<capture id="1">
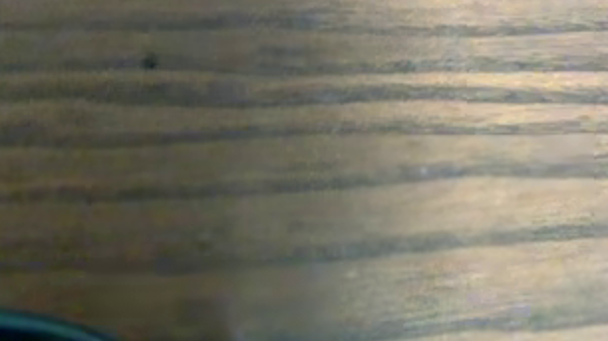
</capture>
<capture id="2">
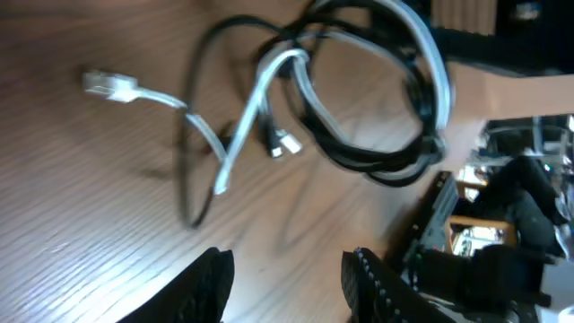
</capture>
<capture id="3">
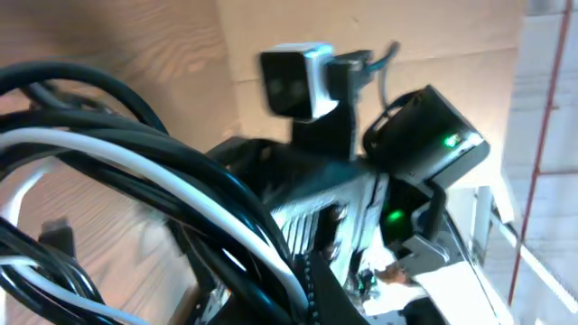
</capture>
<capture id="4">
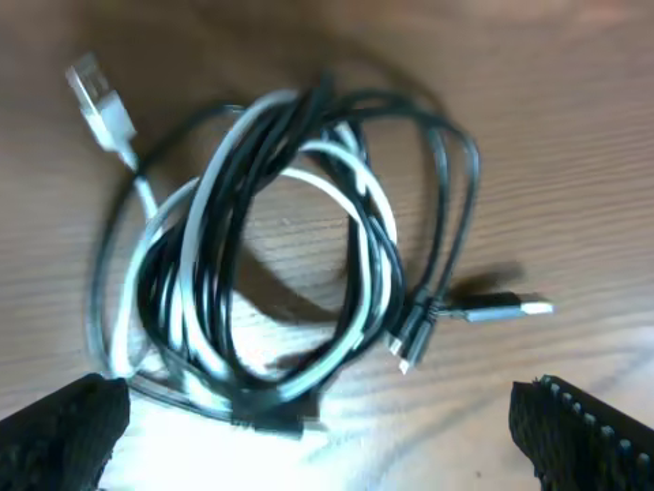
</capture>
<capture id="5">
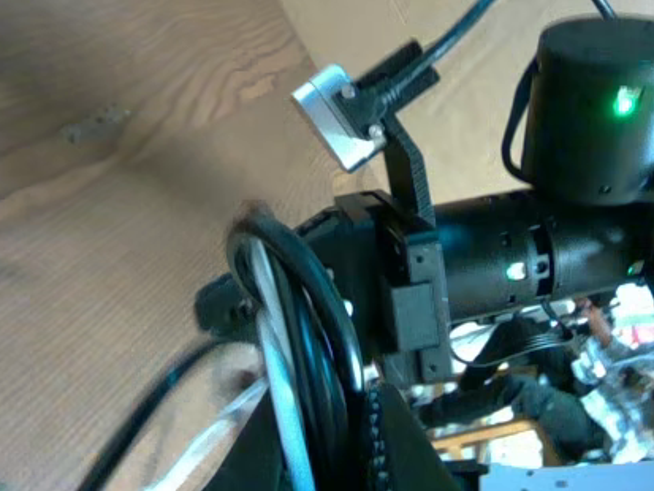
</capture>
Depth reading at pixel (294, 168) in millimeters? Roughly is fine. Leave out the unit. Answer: 706
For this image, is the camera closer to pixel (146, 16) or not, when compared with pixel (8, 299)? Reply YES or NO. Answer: NO
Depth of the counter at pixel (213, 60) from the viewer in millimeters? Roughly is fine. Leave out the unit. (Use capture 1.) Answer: 103
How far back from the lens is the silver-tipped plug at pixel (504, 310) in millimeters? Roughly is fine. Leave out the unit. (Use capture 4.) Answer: 217
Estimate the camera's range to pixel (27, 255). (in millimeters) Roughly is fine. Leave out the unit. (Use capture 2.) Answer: 158
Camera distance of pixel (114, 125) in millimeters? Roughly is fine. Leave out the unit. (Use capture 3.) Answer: 72
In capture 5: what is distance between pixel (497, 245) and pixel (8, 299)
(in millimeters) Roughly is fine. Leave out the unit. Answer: 310
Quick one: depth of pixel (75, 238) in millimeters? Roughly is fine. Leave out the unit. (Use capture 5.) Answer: 396
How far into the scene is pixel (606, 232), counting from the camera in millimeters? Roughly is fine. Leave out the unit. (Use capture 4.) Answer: 230
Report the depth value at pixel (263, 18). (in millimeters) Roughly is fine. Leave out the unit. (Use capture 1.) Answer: 106
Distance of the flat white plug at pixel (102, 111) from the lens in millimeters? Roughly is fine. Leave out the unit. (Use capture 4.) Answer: 156
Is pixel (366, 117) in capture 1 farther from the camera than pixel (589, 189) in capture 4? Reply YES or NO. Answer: NO
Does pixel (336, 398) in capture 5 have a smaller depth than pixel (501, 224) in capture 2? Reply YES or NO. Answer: YES
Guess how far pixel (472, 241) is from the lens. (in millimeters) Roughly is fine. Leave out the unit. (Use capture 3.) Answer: 3543
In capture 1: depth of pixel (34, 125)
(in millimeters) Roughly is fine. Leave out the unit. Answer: 92
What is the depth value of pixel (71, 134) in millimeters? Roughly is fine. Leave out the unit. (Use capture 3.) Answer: 66
